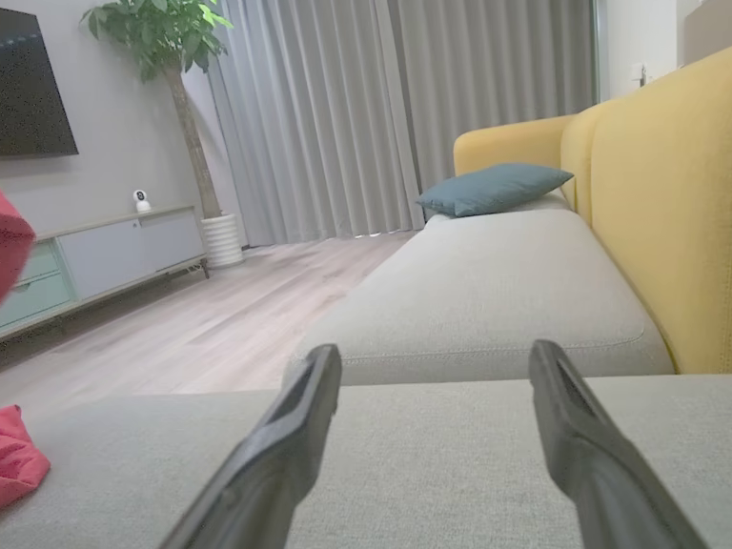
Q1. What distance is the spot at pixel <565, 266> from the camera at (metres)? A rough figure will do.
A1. It's roughly 0.84 metres from the lens.

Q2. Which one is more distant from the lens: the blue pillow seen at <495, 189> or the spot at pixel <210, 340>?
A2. The spot at pixel <210, 340> is the farther one.

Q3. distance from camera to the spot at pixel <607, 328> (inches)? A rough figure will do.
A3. It's 23 inches away.

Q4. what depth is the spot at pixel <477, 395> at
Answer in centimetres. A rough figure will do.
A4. Roughly 42 centimetres from the viewpoint.

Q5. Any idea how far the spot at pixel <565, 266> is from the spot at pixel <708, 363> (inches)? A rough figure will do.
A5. roughly 14 inches

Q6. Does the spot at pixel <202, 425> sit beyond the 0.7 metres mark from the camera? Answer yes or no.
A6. no

